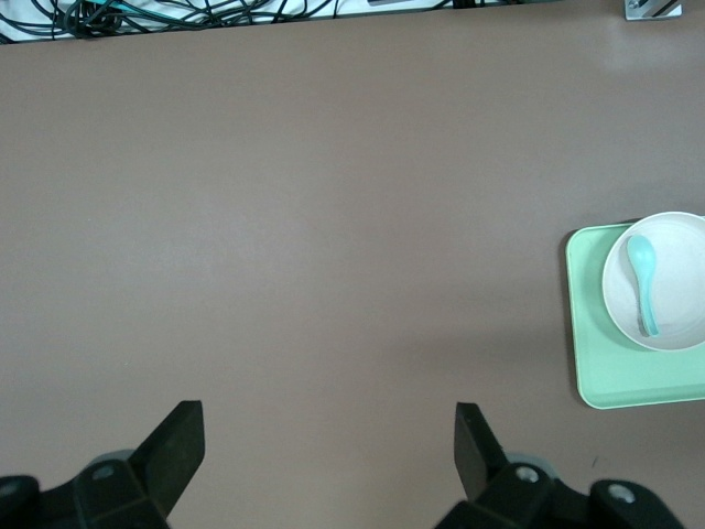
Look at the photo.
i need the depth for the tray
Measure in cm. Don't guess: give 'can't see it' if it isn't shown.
62 cm

